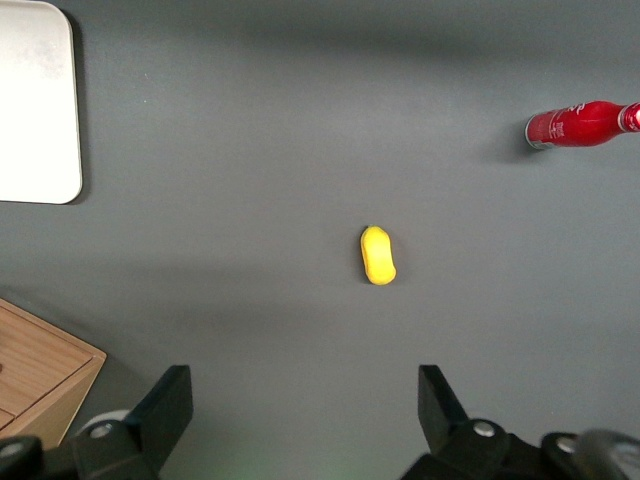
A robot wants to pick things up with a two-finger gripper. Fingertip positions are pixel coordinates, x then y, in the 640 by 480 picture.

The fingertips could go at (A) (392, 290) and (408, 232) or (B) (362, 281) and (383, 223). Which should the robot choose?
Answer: B

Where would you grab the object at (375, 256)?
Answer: [[355, 258], [395, 250]]

